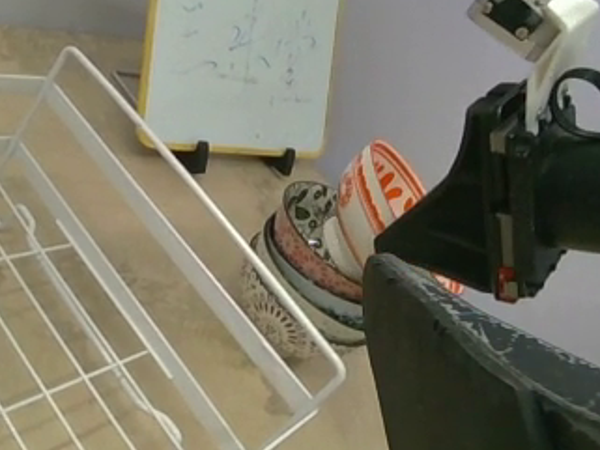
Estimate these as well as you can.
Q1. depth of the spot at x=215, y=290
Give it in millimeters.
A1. I'd say 395 millimeters.

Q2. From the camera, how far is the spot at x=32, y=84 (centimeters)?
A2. Close to 43 centimeters.

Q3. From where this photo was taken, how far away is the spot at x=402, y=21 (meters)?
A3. Roughly 0.86 meters from the viewpoint.

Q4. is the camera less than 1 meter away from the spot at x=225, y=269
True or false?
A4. true

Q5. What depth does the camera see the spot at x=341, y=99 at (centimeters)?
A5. Around 91 centimeters.

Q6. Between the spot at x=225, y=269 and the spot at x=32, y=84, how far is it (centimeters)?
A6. Roughly 24 centimeters in a straight line.

